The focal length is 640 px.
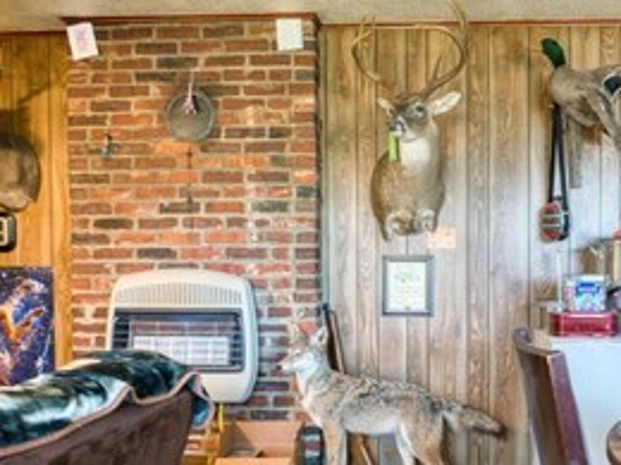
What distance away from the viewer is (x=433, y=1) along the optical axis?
3073 mm

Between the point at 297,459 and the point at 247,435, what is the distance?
290 millimetres

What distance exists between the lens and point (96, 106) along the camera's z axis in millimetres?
3604

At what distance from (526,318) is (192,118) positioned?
1.95 meters

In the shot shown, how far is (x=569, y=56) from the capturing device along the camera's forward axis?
3181 millimetres

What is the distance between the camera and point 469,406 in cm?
313

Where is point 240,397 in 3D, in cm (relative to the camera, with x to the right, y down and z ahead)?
(-31, 80, 316)

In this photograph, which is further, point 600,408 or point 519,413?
point 519,413

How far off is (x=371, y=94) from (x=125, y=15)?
4.16 ft

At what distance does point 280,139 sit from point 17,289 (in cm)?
171

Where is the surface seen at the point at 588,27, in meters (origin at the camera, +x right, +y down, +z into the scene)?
(1.43, -1.04, 3.16)

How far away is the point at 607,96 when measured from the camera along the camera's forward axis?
288 centimetres

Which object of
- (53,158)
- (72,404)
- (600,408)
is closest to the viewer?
(72,404)

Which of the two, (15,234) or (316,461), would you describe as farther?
(15,234)

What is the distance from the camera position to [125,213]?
3546mm

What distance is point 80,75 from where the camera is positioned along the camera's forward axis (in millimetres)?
3636

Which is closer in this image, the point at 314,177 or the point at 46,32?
the point at 314,177

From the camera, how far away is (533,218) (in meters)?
3.17

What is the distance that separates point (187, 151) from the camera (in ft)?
11.4

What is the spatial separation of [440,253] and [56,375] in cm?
220

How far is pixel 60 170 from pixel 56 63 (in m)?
0.58

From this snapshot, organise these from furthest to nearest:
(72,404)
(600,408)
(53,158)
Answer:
(53,158) > (600,408) > (72,404)

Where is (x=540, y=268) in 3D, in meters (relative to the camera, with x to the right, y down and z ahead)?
(1.20, 0.18, 3.14)
